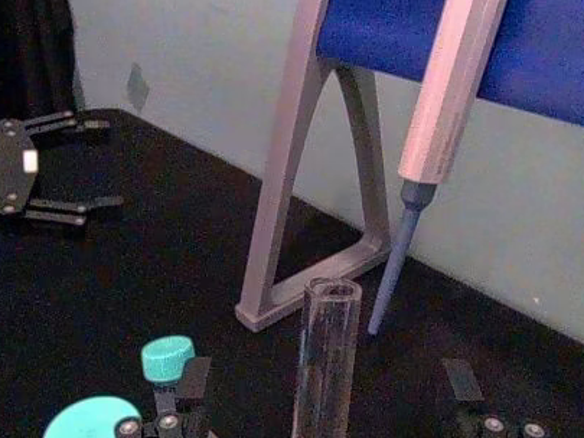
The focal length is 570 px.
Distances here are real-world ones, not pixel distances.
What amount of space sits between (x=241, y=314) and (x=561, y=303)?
246 millimetres

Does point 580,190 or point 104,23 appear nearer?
point 580,190

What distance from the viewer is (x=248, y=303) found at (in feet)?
1.44

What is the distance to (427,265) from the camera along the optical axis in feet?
1.68

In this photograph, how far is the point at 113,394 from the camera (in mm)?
380

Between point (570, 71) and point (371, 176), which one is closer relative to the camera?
point (570, 71)

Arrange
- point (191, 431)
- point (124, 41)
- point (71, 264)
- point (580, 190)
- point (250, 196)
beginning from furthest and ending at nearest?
point (124, 41) > point (250, 196) > point (71, 264) > point (580, 190) > point (191, 431)

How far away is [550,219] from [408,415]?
0.18 m

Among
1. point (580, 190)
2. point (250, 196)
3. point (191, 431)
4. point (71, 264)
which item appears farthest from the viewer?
point (250, 196)

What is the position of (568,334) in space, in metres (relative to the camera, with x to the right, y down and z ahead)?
(0.214, 0.090, 0.437)

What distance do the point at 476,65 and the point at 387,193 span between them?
10.20 inches

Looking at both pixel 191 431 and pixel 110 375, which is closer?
pixel 191 431

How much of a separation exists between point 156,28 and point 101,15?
0.15 meters

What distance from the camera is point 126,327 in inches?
17.30

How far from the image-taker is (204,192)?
0.64 metres

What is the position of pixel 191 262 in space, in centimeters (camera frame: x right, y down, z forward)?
(-9.1, 3.9, 51.7)

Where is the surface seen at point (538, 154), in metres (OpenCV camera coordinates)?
(0.178, -0.047, 0.404)

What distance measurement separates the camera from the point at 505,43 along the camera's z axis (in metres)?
0.27

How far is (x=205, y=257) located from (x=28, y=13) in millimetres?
610

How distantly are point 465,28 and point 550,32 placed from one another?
0.04 m

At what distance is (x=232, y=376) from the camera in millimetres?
397

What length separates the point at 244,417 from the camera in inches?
14.45

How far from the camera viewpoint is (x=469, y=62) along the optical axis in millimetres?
266
